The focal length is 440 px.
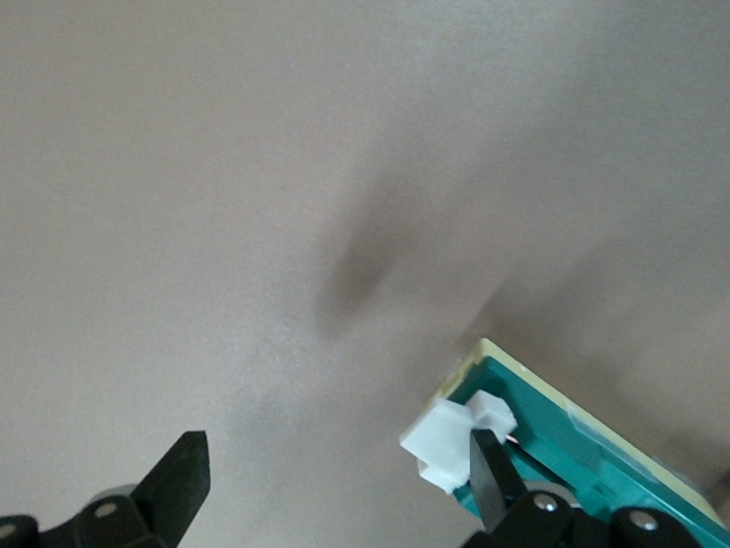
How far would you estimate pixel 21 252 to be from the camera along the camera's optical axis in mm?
221

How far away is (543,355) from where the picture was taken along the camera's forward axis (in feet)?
0.60

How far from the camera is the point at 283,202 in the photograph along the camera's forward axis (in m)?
0.19

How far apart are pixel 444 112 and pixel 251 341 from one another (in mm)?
132

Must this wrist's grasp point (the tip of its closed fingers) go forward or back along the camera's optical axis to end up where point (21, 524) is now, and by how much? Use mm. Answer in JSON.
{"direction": "back", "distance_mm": 66}

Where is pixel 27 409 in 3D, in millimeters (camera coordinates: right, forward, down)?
(-194, 250, 76)

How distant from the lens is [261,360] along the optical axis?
0.691 ft

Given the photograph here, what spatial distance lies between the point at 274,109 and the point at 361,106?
36 millimetres

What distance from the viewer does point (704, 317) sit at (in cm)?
16.8

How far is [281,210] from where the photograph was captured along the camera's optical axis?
0.618 feet

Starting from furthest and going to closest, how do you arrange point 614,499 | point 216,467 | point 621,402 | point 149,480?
point 216,467 → point 621,402 → point 614,499 → point 149,480

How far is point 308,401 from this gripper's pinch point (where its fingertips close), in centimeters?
5.1

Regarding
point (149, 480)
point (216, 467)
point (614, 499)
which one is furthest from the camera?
point (216, 467)

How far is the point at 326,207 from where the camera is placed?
184 mm

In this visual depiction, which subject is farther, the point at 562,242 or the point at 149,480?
the point at 562,242

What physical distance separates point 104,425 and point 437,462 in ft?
0.63

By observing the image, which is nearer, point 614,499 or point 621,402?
point 614,499

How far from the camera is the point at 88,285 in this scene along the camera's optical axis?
21.8cm

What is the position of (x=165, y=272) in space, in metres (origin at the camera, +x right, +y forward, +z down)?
(-0.095, 0.208, -0.002)

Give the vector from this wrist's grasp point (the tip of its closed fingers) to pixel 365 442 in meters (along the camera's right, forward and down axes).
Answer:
(0.010, 0.048, 0.020)

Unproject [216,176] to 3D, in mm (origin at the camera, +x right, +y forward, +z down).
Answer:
(-65, 190, -43)

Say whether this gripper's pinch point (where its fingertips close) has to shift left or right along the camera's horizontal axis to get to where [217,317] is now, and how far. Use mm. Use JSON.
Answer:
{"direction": "left", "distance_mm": 60}

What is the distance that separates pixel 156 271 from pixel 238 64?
3.98 inches

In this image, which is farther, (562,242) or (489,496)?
(562,242)

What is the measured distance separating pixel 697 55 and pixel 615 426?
0.14 metres

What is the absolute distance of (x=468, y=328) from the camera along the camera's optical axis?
18.7cm

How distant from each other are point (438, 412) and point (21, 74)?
0.748 ft
